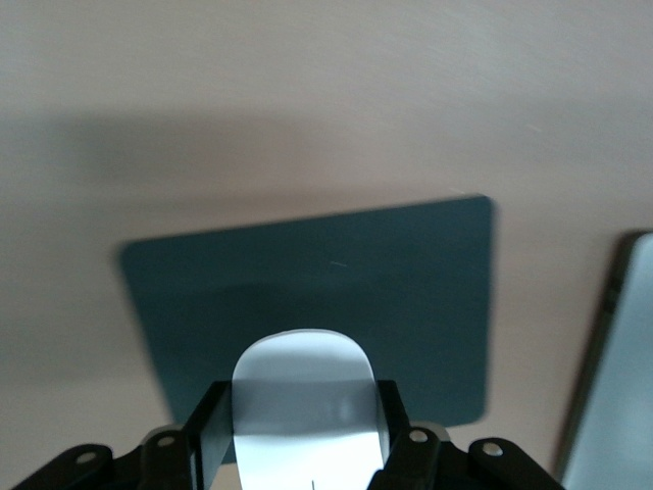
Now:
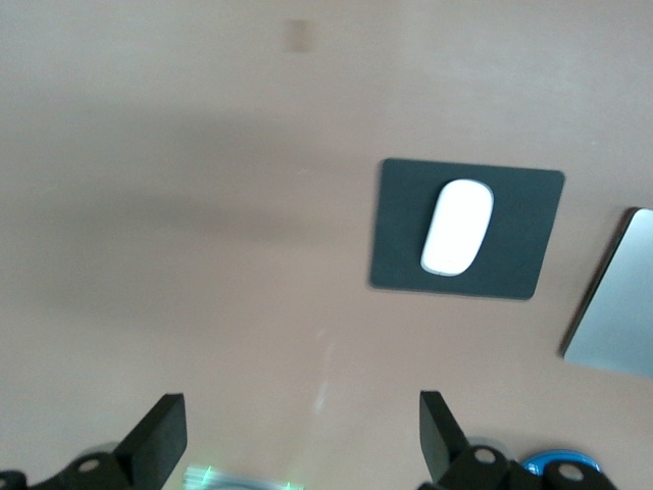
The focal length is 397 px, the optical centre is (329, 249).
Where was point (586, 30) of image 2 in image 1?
out of view
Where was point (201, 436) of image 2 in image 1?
out of view
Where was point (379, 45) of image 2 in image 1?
[3, 10]
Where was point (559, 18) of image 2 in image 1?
out of view
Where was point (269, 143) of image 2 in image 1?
out of view
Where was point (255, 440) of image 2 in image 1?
out of view
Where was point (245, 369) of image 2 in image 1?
out of view
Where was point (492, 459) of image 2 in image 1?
on the gripper
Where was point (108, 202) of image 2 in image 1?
out of view
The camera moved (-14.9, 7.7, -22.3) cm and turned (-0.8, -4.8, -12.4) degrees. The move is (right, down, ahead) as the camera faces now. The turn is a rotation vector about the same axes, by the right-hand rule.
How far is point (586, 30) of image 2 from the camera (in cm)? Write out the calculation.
Same point in image 1: out of view, so can't triangulate
Depth by eye ≈ 38.3 cm
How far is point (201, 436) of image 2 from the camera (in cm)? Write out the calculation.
Same point in image 1: out of view, so can't triangulate
Depth by eye ≈ 60.6 cm
